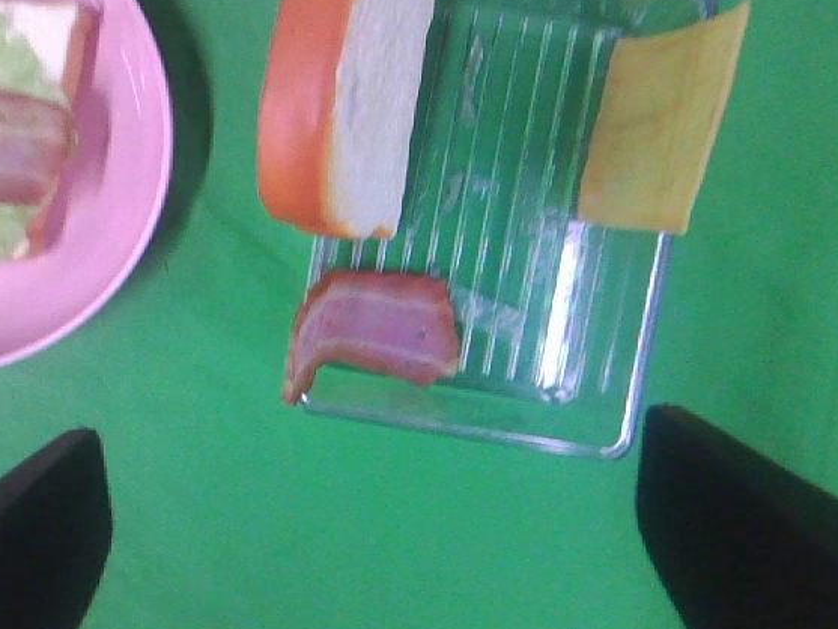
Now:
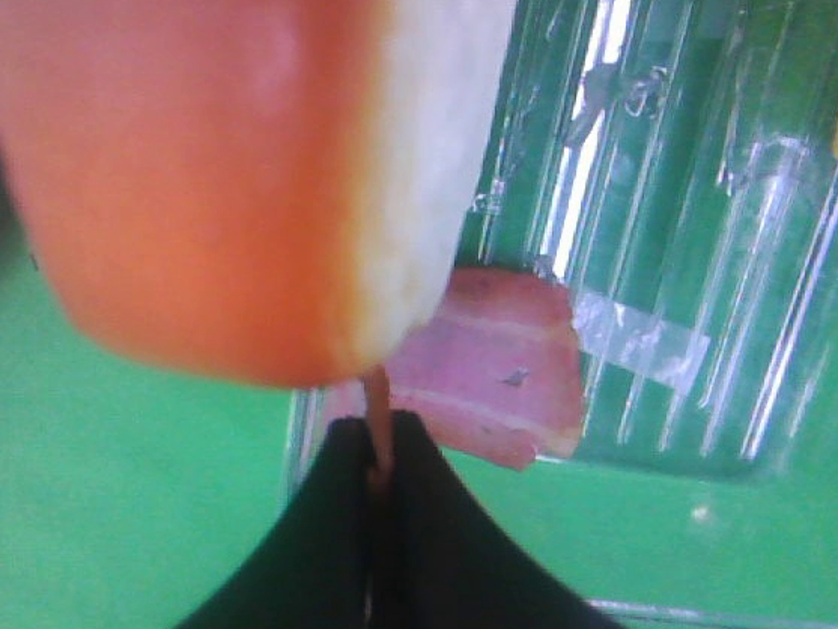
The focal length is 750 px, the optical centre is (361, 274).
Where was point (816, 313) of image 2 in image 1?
[583, 302]
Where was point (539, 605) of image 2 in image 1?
on the gripper
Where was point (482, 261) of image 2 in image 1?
[402, 270]
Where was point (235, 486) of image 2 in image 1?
[266, 405]
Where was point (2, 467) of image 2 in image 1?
[135, 389]
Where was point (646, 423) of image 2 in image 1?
[497, 365]
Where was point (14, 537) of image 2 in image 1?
[136, 436]
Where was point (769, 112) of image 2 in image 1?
[544, 195]
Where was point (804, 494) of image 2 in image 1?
[595, 415]
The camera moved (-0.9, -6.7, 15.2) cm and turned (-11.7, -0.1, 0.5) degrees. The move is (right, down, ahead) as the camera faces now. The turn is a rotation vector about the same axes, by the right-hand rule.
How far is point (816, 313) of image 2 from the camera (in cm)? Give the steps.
In image 1: (583, 302)
Lens distortion: small
With the camera's turn undone = (583, 302) rotated by (11.7, 0.1, -0.5) degrees = (587, 146)
Parallax in x = 587 - 816 = -229 px
Pixels from centre = 587 - 361 = 226 px
Depth = (focal length * move right - pixels from centre * move ahead) / parallax = (750 * (-0.9) - 226 * 15.2) / (-229) = (-675 - 3435.2) / (-229) = -4110.2 / (-229) = 17.9 cm
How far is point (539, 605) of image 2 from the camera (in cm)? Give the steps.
In image 1: it moves with the camera, so can't triangulate
Depth by eye ≈ 6.8 cm
